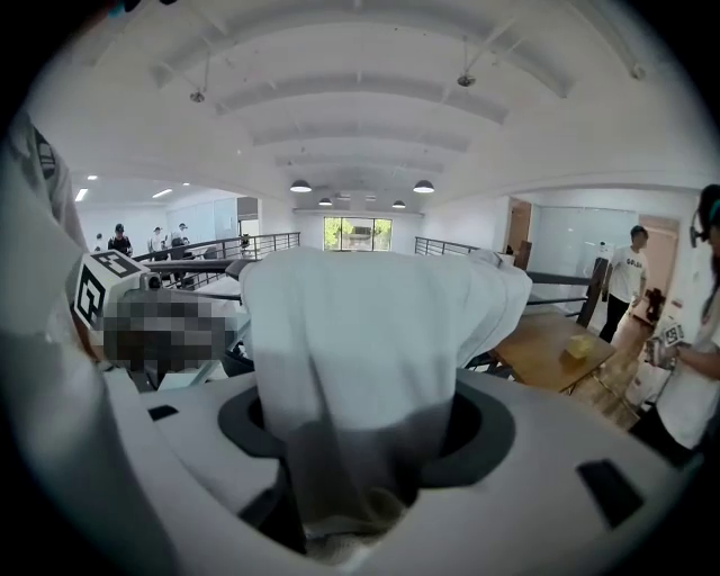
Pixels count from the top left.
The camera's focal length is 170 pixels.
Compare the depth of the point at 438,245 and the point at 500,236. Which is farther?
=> Between the point at 438,245 and the point at 500,236, the one lying at greater depth is the point at 438,245.
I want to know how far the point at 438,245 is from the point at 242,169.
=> In the real scene, the point at 438,245 and the point at 242,169 are separated by 6.55 m, point to point.
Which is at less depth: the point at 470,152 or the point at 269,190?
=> Weighing the point at 470,152 against the point at 269,190 for camera distance, the nearer is the point at 470,152.
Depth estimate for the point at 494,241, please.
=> The picture puts the point at 494,241 at a depth of 3.37 m.
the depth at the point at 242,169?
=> From the viewpoint of this photo, the point at 242,169 is 3.52 m away.
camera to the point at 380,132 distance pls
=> The picture puts the point at 380,132 at a depth of 3.20 m.
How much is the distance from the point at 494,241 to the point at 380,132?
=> The Euclidean distance from the point at 494,241 to the point at 380,132 measures 3.70 m.
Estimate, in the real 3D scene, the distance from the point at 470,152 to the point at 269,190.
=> The direct distance between the point at 470,152 and the point at 269,190 works out to 6.21 m.
